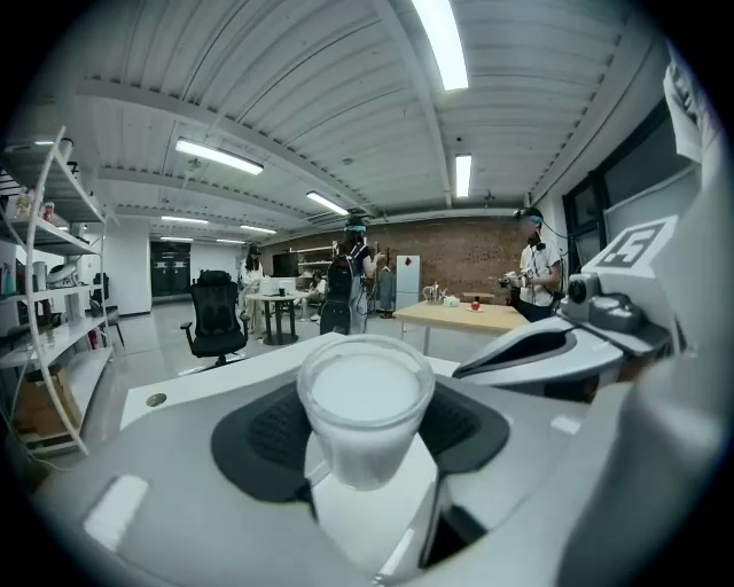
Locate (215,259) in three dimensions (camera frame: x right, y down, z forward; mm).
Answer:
(-4775, -1038, 4361)

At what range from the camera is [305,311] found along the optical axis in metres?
3.461

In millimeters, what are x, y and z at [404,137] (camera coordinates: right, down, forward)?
(452, -1898, 1661)

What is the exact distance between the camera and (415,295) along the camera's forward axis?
349.9 centimetres

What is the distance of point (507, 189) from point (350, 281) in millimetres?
3482

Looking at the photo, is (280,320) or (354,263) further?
(280,320)

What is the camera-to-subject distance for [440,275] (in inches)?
147.18

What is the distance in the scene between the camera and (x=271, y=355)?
51.5 cm

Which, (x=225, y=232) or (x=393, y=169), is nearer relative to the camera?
(x=393, y=169)

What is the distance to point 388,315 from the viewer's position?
393.8 centimetres

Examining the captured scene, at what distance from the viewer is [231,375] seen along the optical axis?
35.5 centimetres

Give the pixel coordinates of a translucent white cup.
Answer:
(365, 405)

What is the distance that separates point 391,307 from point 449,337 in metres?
1.567

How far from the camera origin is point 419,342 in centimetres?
251.0

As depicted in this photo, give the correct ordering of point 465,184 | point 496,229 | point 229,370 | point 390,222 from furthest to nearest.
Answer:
point 390,222 → point 496,229 → point 465,184 → point 229,370

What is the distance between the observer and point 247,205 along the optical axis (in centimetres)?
344.8

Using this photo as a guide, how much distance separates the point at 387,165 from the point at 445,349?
112.22 inches

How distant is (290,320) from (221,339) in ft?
4.268
